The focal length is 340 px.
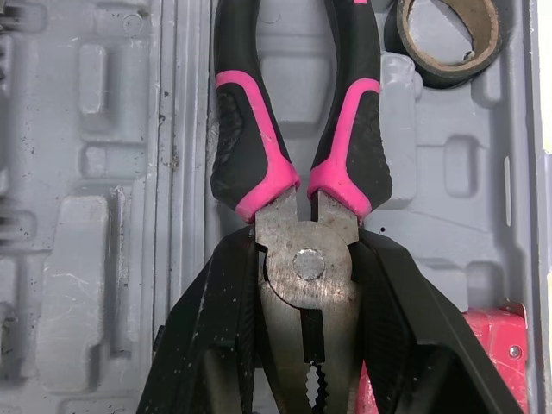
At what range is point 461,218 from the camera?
12.5 cm

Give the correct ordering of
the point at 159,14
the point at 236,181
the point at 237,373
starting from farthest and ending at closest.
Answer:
the point at 159,14
the point at 236,181
the point at 237,373

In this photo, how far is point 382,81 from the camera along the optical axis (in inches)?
4.68

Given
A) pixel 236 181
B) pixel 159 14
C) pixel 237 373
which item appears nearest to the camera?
pixel 237 373

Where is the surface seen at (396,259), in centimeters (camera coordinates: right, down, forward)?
(2.6, 1.0, 7.3)

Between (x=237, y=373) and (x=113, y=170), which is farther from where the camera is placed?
(x=113, y=170)

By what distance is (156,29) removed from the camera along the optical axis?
0.356 feet

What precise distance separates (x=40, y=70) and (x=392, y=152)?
12.8 centimetres

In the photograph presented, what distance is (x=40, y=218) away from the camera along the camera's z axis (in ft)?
0.384

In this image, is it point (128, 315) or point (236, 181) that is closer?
point (236, 181)

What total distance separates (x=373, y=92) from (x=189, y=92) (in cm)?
5.9

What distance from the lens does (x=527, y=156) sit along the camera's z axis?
0.118m

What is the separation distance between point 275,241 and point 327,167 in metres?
0.023

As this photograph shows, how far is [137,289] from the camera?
0.110m

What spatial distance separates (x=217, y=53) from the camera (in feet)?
0.321

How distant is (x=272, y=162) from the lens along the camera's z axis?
8.4 centimetres

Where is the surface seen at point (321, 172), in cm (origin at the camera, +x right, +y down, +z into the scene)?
(1.2, -1.0, 8.6)

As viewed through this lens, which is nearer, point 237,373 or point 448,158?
point 237,373

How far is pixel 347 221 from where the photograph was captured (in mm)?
85

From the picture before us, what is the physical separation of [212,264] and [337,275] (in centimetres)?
2.9

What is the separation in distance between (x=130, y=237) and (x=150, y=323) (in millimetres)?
29

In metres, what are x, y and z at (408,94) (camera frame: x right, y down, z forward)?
(0.048, -0.042, 0.121)
